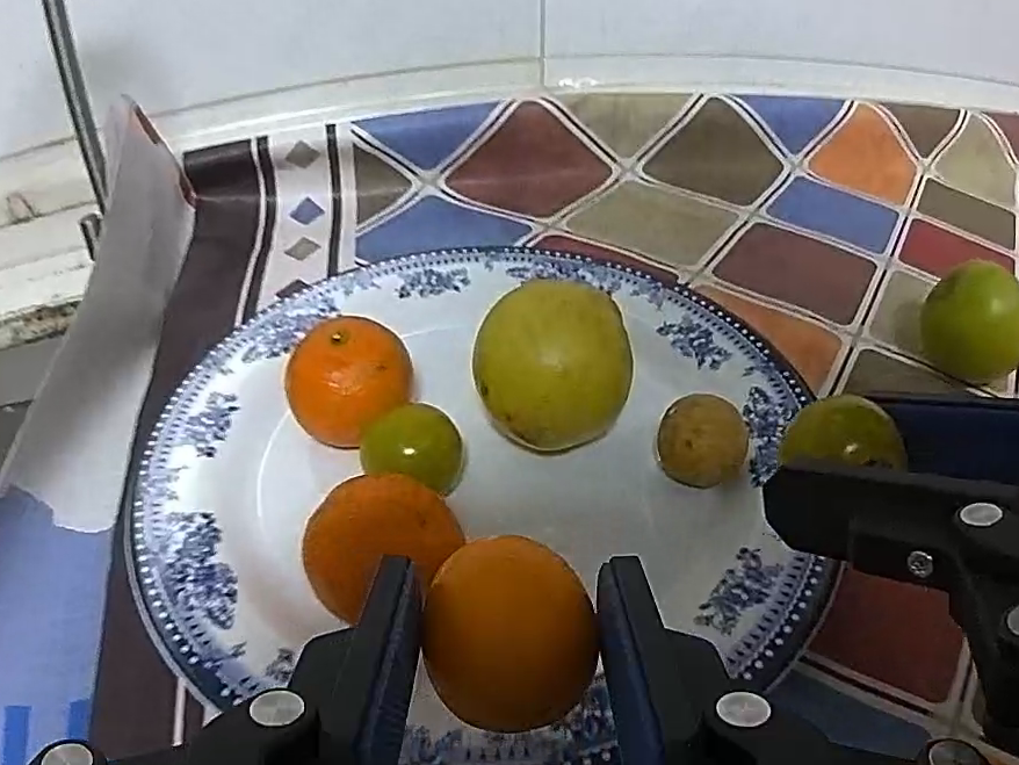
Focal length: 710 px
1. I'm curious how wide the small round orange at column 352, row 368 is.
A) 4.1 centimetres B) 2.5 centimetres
A
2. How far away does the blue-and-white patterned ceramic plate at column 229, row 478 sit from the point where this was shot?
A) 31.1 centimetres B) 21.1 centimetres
B
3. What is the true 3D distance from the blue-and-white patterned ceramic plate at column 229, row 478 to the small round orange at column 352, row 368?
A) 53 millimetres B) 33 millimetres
A
